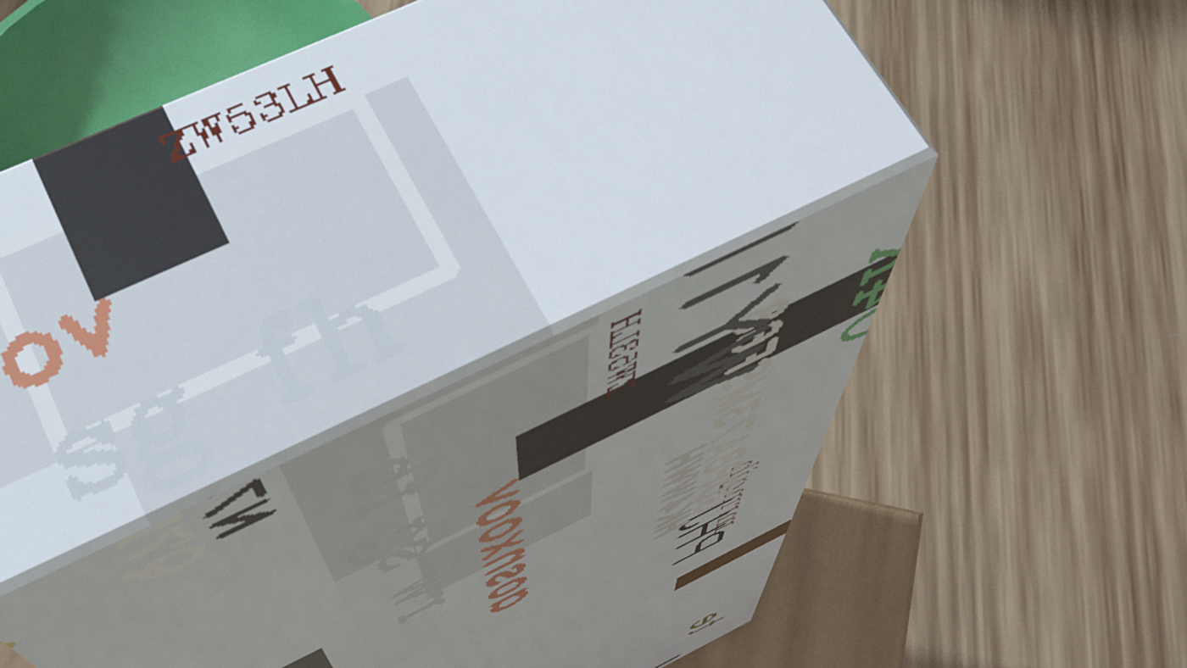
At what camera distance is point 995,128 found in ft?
1.494

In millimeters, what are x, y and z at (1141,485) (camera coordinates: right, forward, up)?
(143, 409, -39)

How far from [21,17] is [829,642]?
27.9cm

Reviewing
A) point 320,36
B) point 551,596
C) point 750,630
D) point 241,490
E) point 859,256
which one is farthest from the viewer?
point 320,36

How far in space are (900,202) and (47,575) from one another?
8.7 centimetres

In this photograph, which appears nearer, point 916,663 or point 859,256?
point 859,256

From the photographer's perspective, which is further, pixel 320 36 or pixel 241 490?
pixel 320 36

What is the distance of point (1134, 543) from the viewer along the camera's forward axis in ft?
1.320

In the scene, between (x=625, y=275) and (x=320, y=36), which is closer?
(x=625, y=275)

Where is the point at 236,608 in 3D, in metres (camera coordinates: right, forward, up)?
(-0.036, 0.160, -0.028)

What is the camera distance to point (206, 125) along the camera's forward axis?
0.150 metres

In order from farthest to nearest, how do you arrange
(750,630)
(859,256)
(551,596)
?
(750,630) > (551,596) > (859,256)

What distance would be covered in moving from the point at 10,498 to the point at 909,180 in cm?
8.7

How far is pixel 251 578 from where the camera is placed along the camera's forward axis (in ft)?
0.509

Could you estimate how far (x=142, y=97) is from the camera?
449 millimetres

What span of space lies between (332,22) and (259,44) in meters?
0.026

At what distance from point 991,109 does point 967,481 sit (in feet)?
0.382

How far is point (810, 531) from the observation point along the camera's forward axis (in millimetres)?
313

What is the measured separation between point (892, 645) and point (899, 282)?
0.499 feet

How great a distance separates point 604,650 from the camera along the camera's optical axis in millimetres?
263

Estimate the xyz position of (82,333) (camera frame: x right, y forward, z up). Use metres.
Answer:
(-0.046, 0.140, 0.000)

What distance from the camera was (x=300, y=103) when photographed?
151 millimetres

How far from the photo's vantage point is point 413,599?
0.614 feet
